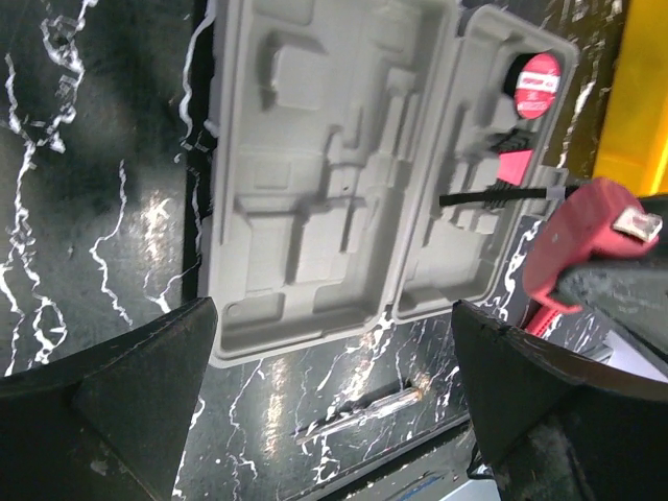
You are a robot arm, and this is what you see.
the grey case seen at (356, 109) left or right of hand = right
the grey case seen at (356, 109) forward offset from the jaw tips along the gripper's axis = 11.6 centimeters
